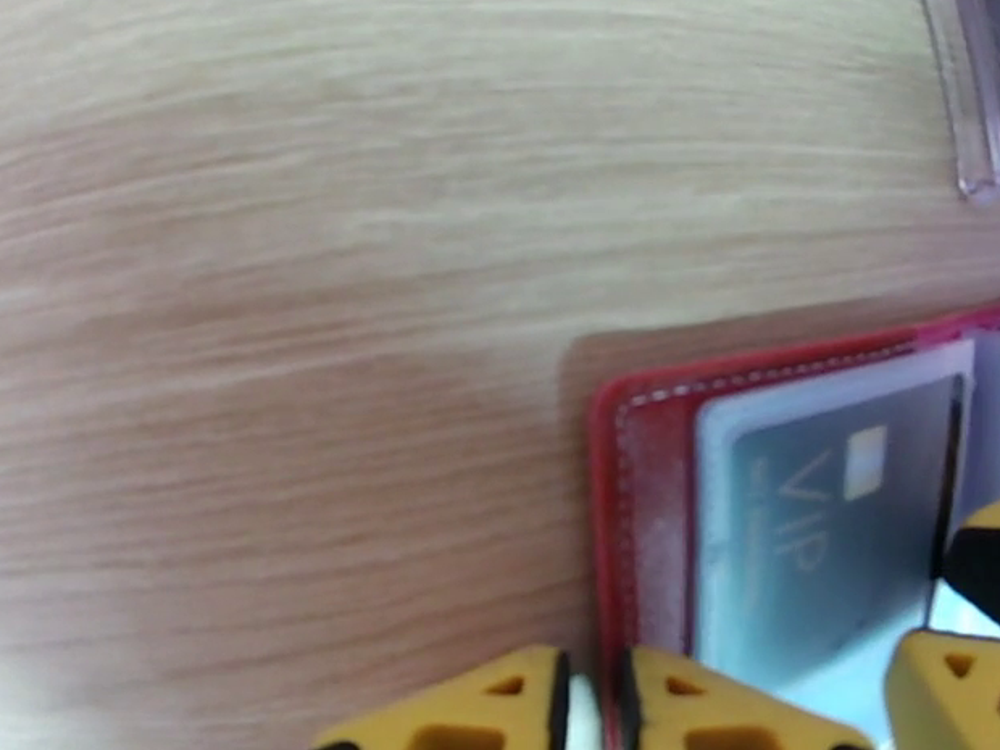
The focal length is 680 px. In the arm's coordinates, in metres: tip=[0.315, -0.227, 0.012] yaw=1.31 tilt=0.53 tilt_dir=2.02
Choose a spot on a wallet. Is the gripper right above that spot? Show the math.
Wallet: at (783, 492)
Where the gripper would land: (585, 651)
Offset right in the image ≈ 0.027 m
Offset up in the image ≈ 0.026 m
Image right, in the arm's axes = (cos(yaw), sin(yaw)) = (cos(1.31), sin(1.31)) = (0.258, 0.966)
Image up, in the arm's axes = (-sin(yaw), cos(yaw)) = (-0.966, 0.258)
Move = offset right · image right + offset up · image up = 0.027 · (0.258, 0.966) + 0.026 · (-0.966, 0.258) = (-0.018, 0.033) m
New position = tip + move = (0.315, -0.227) + (-0.018, 0.033) = (0.297, -0.194) m
Length of the move = √((-0.018)² + 0.033²) = 0.038 m
Lined up (within 0.02 m)? 0.038 ≥ 0.02, so no
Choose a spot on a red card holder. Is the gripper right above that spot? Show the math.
Red card holder: at (644, 413)
Where the gripper would land: (585, 651)
Offset right in the image ≈ 0.006 m
Offset up in the image ≈ 0.038 m
Image right, in the arm's axes = (cos(yaw), sin(yaw)) = (cos(1.31), sin(1.31)) = (0.258, 0.966)
Image up, in the arm's axes = (-sin(yaw), cos(yaw)) = (-0.966, 0.258)
Move = offset right · image right + offset up · image up = 0.006 · (0.258, 0.966) + 0.038 · (-0.966, 0.258) = (-0.035, 0.016) m
New position = tip + move = (0.315, -0.227) + (-0.035, 0.016) = (0.280, -0.211) m
Length of the move = √((-0.035)² + 0.016²) = 0.038 m
Lined up (within 0.02 m)? 0.038 ≥ 0.02, so no
